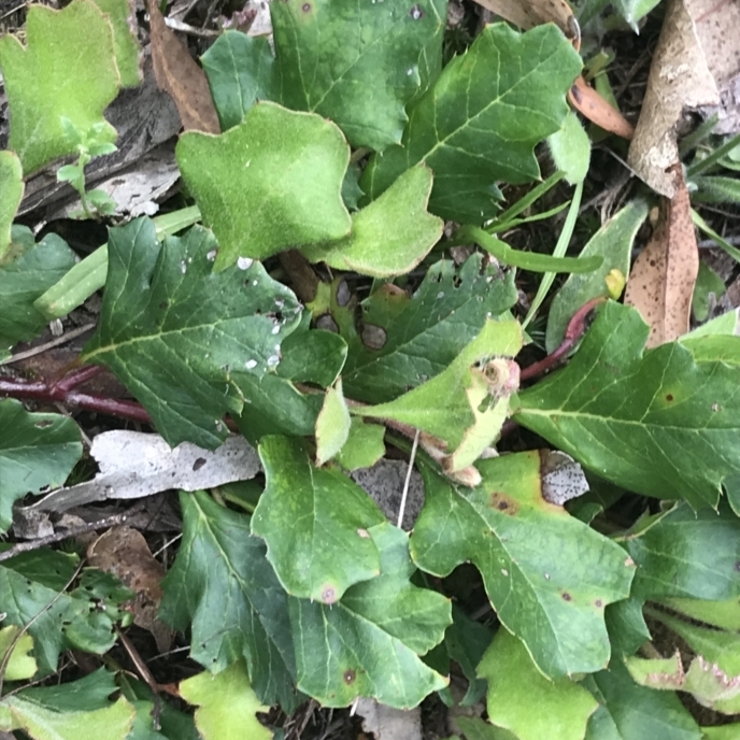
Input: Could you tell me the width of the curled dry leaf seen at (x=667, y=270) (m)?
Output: approx. 0.016 m
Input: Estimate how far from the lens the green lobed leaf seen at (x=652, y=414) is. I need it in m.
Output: approx. 0.273 m
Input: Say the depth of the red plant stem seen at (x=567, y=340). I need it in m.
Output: approx. 0.299 m
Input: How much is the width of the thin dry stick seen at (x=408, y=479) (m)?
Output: approx. 0.001 m
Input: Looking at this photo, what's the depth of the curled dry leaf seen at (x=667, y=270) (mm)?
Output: approx. 308 mm
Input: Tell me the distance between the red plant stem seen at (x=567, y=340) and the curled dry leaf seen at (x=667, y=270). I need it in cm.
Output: approx. 3.2 cm
